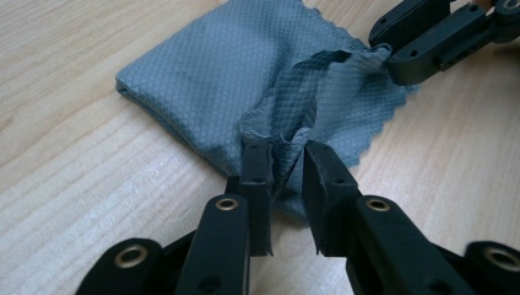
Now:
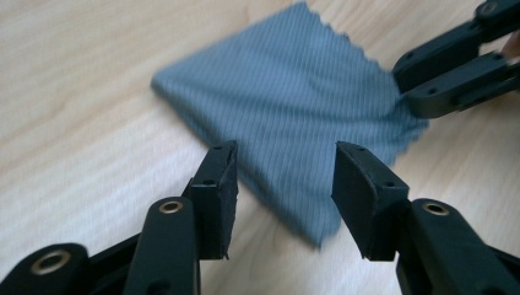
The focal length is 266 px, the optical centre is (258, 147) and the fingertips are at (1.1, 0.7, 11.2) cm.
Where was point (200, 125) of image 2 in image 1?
[175, 129]
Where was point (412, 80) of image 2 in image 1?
[392, 45]
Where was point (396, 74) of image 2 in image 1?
[372, 41]
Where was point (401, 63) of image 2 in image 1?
[376, 30]
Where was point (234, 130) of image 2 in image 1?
[210, 134]
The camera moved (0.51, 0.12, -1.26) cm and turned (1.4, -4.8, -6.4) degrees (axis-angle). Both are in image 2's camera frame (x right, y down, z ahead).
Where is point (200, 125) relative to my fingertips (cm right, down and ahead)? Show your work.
In image 1: (175, 129)
Lens distortion: small
Corrected for the turn = (175, 129) rotated by (-1.4, 4.8, 6.4) degrees = (201, 128)
Shift in y = 128 - 125 = 3 px, too small to triangulate
Depth ≈ 14.1 cm
Right of the camera = (x - centre x) · depth / focal length = (200 - 258) · 14.1 / 266 = -3.1 cm
Down from the camera = (y - centre y) · depth / focal length = (125 - 147) · 14.1 / 266 = -1.2 cm
Offset = (right, down, depth) - fingertips = (-3.1, -1.2, 14.1) - (1.1, 0.7, 11.2) = (-4.2, -1.9, 2.9) cm
Would the fingertips close on that exact spot? no
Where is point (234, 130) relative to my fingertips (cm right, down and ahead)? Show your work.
In image 1: (210, 134)
Lens distortion: small
Corrected for the turn = (210, 134) rotated by (-1.4, 4.8, 6.4) degrees = (234, 137)
Shift in y = 137 - 130 = 7 px, too small to triangulate
Depth ≈ 12.7 cm
Right of the camera = (x - centre x) · depth / focal length = (234 - 258) · 12.7 / 266 = -1.1 cm
Down from the camera = (y - centre y) · depth / focal length = (130 - 147) · 12.7 / 266 = -0.8 cm
Offset = (right, down, depth) - fingertips = (-1.1, -0.8, 12.7) - (1.1, 0.7, 11.2) = (-2.2, -1.5, 1.5) cm
Would the fingertips close on that exact spot? no
